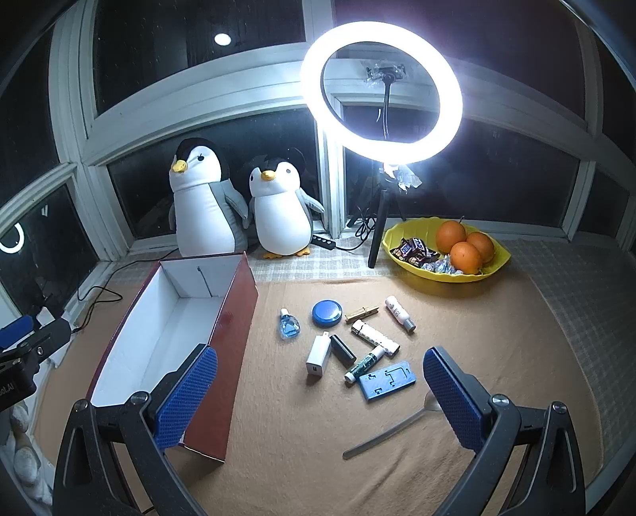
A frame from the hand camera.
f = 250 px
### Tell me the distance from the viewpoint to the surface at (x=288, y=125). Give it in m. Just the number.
0.470

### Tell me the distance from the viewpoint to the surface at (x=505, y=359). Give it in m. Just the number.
0.304

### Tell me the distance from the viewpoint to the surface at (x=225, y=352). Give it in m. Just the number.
0.298

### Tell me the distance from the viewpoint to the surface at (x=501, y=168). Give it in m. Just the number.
0.493

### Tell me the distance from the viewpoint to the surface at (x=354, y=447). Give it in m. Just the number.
0.248

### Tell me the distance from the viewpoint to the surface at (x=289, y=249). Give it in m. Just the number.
0.532

